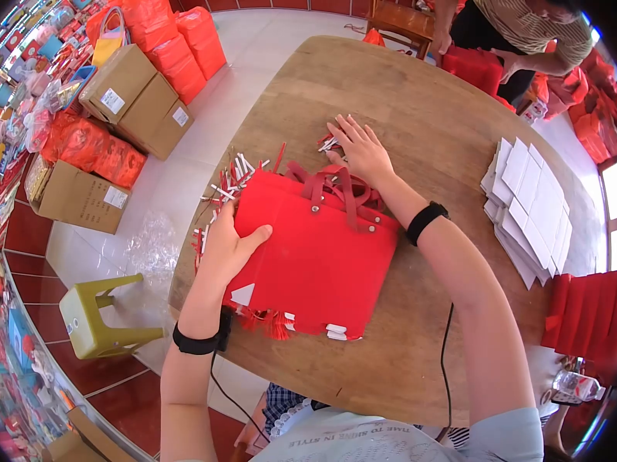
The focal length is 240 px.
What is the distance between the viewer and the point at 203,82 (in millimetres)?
1278

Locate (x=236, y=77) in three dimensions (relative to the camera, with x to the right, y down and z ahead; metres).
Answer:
(-0.526, -1.171, 1.469)

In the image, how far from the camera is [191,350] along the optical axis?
0.24 m

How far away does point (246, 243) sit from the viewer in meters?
0.28

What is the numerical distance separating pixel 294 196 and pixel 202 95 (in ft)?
4.85

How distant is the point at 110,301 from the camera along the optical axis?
1.04 meters

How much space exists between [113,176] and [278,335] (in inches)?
52.84

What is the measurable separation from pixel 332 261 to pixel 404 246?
0.12 m

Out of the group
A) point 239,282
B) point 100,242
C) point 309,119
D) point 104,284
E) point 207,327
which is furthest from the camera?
point 100,242

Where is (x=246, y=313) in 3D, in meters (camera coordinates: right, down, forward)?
(-0.093, 0.126, 0.339)

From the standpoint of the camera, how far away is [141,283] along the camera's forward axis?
1.07m

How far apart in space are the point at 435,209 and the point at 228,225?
0.887 ft

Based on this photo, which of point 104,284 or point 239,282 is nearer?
point 239,282

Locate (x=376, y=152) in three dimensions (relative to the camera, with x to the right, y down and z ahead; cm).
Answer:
(11.1, -12.6, 36.0)

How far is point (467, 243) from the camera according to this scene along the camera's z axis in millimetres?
242

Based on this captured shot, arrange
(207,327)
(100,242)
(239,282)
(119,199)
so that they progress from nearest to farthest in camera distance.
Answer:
(207,327), (239,282), (119,199), (100,242)

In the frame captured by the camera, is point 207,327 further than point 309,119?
No

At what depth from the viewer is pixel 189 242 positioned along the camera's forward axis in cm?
37.5

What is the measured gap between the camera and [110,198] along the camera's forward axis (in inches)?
40.16

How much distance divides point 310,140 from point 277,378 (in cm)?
40.8

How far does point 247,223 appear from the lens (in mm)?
308

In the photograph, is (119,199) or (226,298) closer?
(226,298)

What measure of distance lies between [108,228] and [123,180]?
12.42 inches
